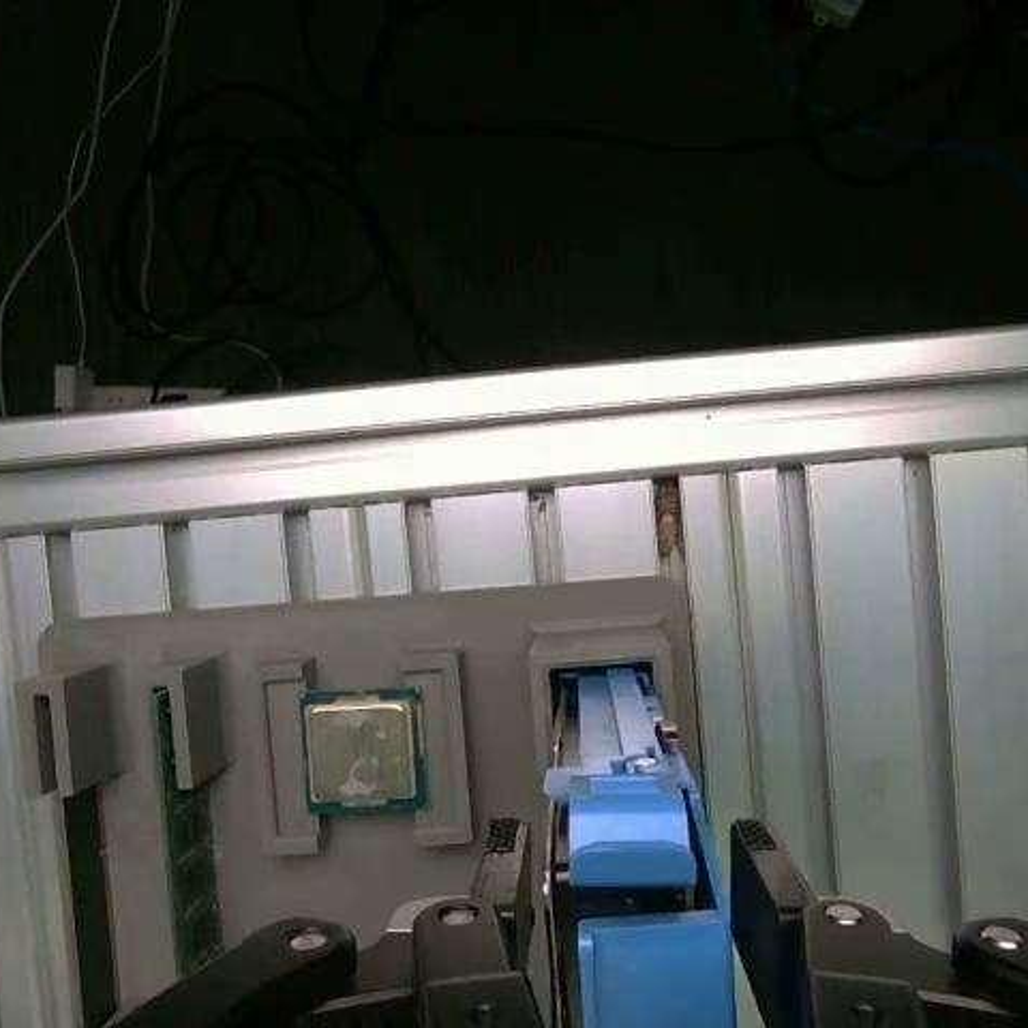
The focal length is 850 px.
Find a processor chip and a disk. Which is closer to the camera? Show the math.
Processor chip: pixel (360, 752), depth: about 25.3 cm
Disk: pixel (645, 943), depth: about 11.3 cm
Compare the depths: 11.3 < 25.3
Answer: disk
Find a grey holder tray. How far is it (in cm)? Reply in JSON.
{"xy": [457, 620], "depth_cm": 26.4}
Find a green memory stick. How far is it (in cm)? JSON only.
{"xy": [189, 881], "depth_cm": 25.1}
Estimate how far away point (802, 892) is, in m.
0.117
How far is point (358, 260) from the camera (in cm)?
108.8
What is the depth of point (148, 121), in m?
1.092
